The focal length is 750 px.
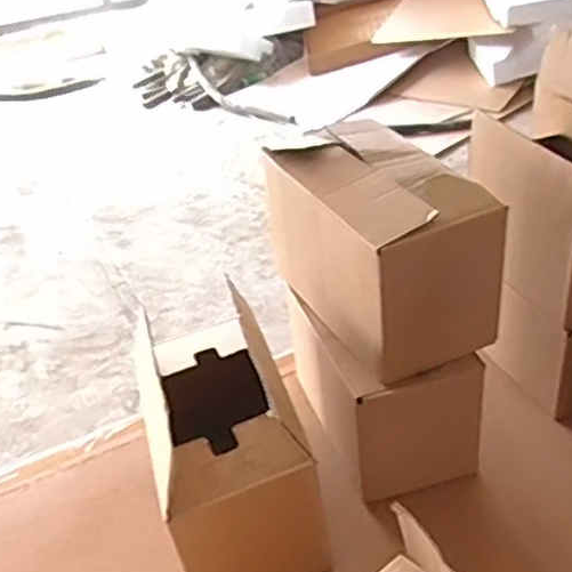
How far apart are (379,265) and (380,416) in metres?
0.17

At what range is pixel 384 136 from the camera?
0.77 meters

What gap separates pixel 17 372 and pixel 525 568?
79.84 inches

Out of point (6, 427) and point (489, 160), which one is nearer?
point (489, 160)

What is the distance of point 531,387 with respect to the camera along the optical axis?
2.884ft

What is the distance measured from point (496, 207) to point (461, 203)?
0.03 metres

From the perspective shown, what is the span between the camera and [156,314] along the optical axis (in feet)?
8.56

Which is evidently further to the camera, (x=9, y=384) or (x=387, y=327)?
(x=9, y=384)

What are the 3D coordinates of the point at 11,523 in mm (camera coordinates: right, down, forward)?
(-291, 254, 817)

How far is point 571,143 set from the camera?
83.4 centimetres

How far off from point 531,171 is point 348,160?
0.624ft

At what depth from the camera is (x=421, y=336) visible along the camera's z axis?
689 mm

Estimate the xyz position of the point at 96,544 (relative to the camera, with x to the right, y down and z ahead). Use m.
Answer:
(-0.195, 0.267, 0.785)

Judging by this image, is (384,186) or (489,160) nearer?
(384,186)

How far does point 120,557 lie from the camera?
2.532 feet

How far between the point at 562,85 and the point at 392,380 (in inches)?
15.65

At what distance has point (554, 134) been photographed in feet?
2.78

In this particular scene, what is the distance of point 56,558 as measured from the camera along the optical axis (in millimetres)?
777

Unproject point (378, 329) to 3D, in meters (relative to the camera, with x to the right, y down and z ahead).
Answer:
(0.086, 0.040, 0.683)

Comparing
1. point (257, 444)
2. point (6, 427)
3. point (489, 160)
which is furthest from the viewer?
point (6, 427)

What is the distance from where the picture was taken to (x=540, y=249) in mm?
780

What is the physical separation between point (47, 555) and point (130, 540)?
8.4 cm

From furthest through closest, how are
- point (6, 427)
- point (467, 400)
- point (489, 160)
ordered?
point (6, 427)
point (489, 160)
point (467, 400)
